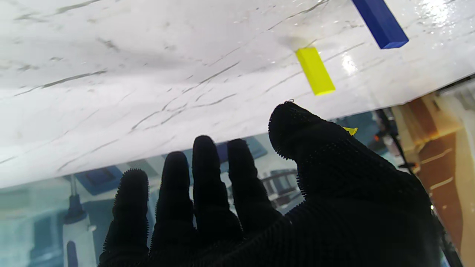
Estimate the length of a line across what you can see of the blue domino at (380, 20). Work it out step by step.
Real size ≈ 1.7 cm
Edge pixels: (369, 28), (392, 13)
Apparent size = √((392 − 369)² + (28 − 13)²) = 27 px
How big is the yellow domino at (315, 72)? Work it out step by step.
Real size ≈ 4.2 cm
Edge pixels: (304, 48), (325, 93)
Apparent size = √((325 − 304)² + (93 − 48)²) = 50 px
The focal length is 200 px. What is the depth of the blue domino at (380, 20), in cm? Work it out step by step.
Depth = focal length × real size ÷ apparent size = 200 × 1.7 ÷ 27 = 12.6 cm
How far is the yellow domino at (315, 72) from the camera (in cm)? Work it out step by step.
Depth = focal length × real size ÷ apparent size = 200 × 4.2 ÷ 50 = 16.8 cm
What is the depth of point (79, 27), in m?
0.09
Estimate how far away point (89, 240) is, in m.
0.40
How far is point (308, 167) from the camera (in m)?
0.07
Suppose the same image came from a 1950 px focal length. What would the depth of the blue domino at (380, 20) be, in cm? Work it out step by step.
Depth = focal length × real size ÷ apparent size = 1950 × 1.7 ÷ 27 = 122.8 cm
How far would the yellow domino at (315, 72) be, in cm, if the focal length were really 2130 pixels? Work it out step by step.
Depth = focal length × real size ÷ apparent size = 2130 × 4.2 ÷ 50 = 178.9 cm
